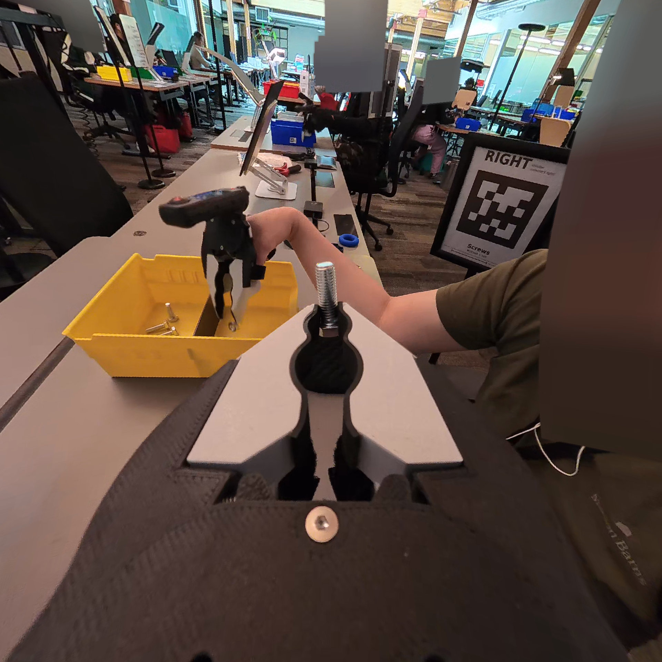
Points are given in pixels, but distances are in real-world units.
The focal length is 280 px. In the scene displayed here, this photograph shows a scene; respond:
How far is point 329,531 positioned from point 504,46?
7.594 metres

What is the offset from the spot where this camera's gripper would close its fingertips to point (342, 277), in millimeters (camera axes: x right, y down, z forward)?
(19, -71, 289)

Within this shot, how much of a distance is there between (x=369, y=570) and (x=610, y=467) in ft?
1.137

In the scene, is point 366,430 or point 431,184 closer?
point 366,430

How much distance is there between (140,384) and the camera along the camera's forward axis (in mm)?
422

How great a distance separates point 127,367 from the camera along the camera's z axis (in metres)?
0.405

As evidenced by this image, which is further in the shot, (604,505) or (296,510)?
(604,505)

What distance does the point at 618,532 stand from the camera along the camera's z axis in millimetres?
244

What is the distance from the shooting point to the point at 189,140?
14.717 feet

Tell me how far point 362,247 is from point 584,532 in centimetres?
81.7

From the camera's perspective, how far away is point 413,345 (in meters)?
0.452

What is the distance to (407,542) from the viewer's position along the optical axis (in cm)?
4.8

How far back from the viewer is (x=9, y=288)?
4.818 ft

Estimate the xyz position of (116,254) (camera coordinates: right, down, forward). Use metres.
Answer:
(-0.521, -0.184, 0.673)

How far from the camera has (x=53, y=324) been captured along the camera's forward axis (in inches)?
19.26

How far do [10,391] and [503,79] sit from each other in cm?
727.5

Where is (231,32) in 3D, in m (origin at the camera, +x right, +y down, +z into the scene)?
(-1.732, -5.197, 4.837)

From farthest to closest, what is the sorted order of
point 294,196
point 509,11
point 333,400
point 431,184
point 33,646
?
point 509,11
point 431,184
point 294,196
point 333,400
point 33,646

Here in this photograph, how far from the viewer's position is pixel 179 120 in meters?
3.856

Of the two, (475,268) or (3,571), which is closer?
(3,571)

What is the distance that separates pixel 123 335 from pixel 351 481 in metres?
0.345

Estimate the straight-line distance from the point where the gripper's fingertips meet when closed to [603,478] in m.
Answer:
0.322

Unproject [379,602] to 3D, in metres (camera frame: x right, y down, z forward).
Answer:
(0.007, 0.041, 0.041)

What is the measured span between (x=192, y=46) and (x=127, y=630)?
21.108 ft

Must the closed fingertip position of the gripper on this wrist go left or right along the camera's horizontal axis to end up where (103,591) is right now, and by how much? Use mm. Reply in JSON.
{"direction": "left", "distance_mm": 34}

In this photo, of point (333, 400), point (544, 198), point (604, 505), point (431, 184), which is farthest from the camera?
point (431, 184)

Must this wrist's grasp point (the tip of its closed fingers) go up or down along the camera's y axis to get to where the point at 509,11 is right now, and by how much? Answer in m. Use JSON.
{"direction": "up", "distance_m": 5.531}
